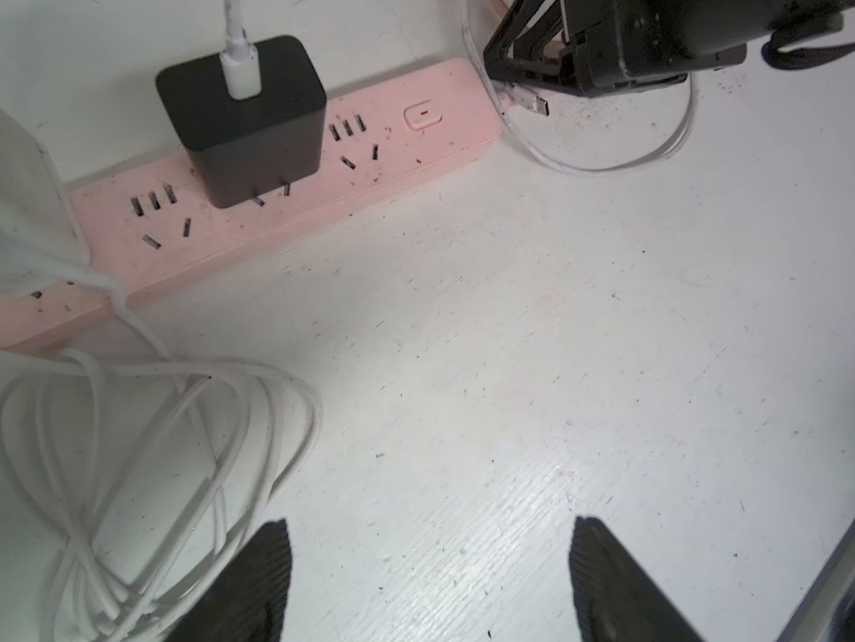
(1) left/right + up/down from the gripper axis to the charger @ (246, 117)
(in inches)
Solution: 2.4 inches to the left, 2.6 inches up.
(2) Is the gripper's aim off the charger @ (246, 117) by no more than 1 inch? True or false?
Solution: False.
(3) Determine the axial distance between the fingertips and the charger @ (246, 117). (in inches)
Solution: 3.6 inches.
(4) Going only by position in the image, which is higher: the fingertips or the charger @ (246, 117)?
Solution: The charger @ (246, 117).
